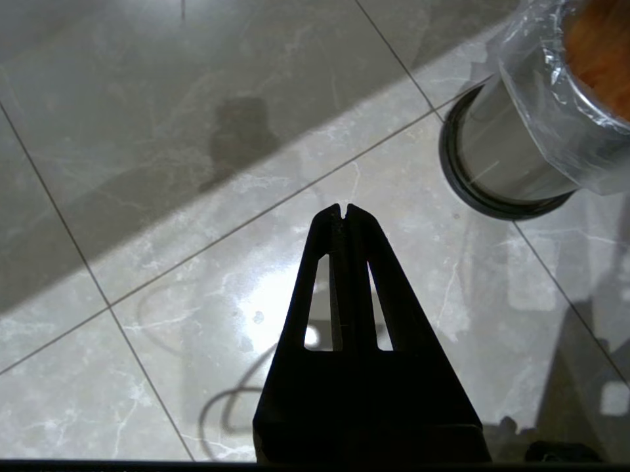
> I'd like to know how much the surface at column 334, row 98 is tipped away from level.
0°.
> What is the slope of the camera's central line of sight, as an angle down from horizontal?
80°.
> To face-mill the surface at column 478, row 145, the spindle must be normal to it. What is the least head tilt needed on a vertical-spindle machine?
89°.
